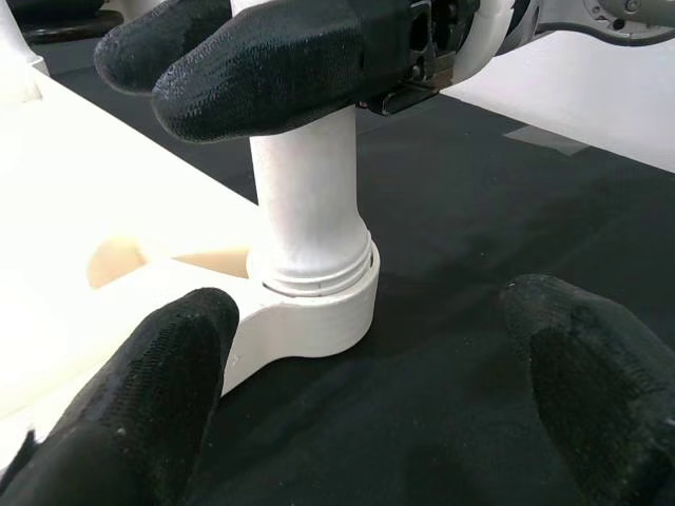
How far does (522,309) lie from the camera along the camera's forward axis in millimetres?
92

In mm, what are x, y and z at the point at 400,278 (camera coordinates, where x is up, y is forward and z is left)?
(-17, 277, -39)

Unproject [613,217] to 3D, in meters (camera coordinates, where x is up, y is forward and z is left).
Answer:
(0.026, 0.326, -0.207)

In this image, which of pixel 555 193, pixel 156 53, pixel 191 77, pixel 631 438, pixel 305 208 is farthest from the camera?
pixel 555 193

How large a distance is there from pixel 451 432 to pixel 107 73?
0.193 m

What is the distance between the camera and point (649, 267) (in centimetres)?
27.7

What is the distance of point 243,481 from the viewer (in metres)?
0.177

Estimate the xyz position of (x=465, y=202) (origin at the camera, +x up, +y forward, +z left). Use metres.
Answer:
(0.039, 0.349, -0.102)

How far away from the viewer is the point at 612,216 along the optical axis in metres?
0.327

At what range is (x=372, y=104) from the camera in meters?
0.146

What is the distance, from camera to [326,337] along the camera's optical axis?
216 millimetres

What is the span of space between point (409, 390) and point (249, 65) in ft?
0.558

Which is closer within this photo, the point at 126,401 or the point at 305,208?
the point at 126,401

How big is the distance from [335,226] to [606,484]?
0.462ft

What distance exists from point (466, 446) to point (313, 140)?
14.5 cm

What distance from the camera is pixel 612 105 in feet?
1.285

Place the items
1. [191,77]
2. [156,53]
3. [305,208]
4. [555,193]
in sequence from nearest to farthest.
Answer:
[191,77] < [156,53] < [305,208] < [555,193]

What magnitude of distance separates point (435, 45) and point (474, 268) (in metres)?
0.179

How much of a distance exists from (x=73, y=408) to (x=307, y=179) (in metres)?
0.122

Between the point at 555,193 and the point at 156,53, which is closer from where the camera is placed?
the point at 156,53

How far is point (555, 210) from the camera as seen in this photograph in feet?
1.106

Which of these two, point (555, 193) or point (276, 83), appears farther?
point (555, 193)

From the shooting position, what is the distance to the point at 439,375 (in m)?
0.217
